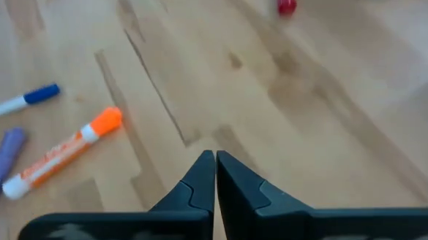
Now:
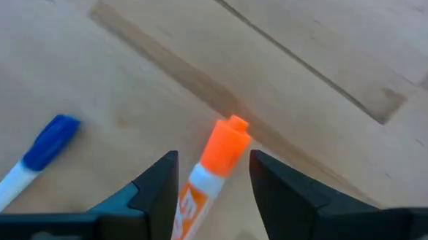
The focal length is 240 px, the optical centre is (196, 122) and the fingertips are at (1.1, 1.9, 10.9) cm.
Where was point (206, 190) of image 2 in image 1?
[85, 137]
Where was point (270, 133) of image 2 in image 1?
[133, 128]
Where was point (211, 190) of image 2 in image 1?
[87, 138]
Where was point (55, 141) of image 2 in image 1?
[45, 92]
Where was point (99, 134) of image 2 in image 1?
[65, 100]
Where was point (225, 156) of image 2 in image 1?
[105, 126]
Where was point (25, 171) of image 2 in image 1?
[22, 101]
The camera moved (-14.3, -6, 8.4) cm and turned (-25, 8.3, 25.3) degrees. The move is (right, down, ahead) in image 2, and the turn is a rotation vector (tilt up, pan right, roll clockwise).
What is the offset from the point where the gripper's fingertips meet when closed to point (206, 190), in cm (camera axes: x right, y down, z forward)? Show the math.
Same point in image 1: (85, 137)
Lens distortion: small
Without the rotation = (85, 137) rotated by (25, -8.3, -25.3) degrees = (32, 90)
Disparity in x = 32 - 206 = -174 px
Pixels from centre = 32 - 196 = -164 px
Depth = (focal length · move right - pixels from centre · move ahead) / disparity = (240 · (-14.3) - (-164) · 8.4) / (-174) = (-3432 - (-1377.6)) / (-174) = -2054.4 / (-174) = 11.8 cm
Right of the camera = (x - centre x) · depth / focal length = (206 - 196) · 11.8 / 240 = 0.5 cm
Down from the camera = (y - centre y) · depth / focal length = (190 - 122) · 11.8 / 240 = 3.3 cm
Offset = (right, down, depth) - fingertips = (0.5, 3.3, 11.8) - (1.1, 1.9, 10.9) = (-0.6, 1.4, 0.9) cm
Between the fingers? maybe
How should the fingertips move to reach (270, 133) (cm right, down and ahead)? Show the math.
Same point in image 1: (133, 128)
Lens distortion: small
Without the rotation = (133, 128) rotated by (25, -8.3, -25.3) degrees = (75, 58)
Disparity in x = 75 - 270 = -195 px
Pixels from centre = 75 - 196 = -121 px
Depth = (focal length · move right - pixels from centre · move ahead) / disparity = (240 · (-14.3) - (-121) · 8.4) / (-195) = (-3432 - (-1016.4)) / (-195) = -2415.6 / (-195) = 12.4 cm
Right of the camera = (x - centre x) · depth / focal length = (270 - 196) · 12.4 / 240 = 3.8 cm
Down from the camera = (y - centre y) · depth / focal length = (133 - 122) · 12.4 / 240 = 0.6 cm
Offset = (right, down, depth) - fingertips = (3.8, 0.6, 12.4) - (1.1, 1.9, 10.9) = (2.7, -1.3, 1.5) cm
Between the fingers? no
